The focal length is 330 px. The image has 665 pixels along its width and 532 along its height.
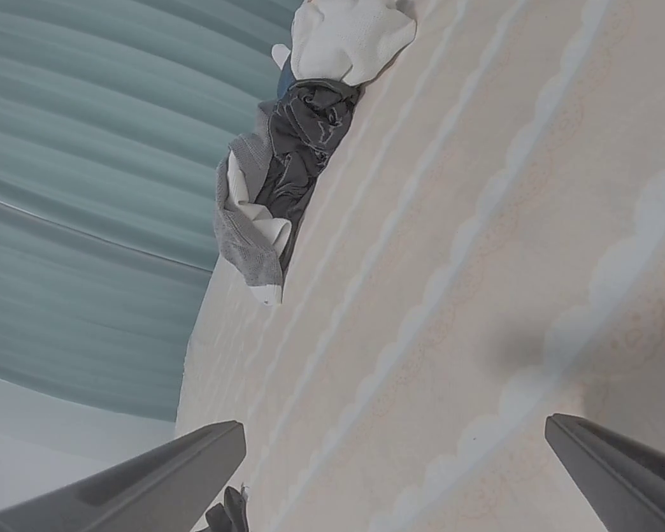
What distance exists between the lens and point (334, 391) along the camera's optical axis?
0.244 m

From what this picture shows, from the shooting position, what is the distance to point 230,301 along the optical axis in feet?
2.619

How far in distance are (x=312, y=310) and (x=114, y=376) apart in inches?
103.17

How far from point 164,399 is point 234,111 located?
221.6 cm

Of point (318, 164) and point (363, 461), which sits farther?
point (318, 164)

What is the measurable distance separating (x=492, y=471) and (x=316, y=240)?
11.72 inches

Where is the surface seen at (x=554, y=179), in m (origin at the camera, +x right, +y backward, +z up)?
(0.095, -0.121, 0.038)

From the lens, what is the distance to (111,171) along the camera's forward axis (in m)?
1.521

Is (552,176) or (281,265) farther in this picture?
(281,265)

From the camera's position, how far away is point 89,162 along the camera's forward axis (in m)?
1.465

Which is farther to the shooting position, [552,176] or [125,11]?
[125,11]

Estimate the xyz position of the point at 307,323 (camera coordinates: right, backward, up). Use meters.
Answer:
(-0.025, -0.325, -0.056)

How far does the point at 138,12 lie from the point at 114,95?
1.293 feet

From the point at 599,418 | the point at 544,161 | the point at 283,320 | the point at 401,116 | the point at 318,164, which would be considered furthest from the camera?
the point at 318,164

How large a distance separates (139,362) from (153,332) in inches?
12.69

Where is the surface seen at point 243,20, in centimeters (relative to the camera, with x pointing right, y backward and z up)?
(-43.9, -128.2, 110.1)

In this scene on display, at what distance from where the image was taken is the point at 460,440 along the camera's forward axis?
12.9 cm

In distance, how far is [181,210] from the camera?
67.83 inches

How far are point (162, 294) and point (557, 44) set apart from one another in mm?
2208

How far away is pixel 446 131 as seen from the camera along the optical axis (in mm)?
205

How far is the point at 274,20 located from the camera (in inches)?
51.49

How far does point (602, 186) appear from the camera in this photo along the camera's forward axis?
0.099 m

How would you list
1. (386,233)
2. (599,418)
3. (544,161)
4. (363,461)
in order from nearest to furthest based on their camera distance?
(599,418) < (544,161) < (363,461) < (386,233)
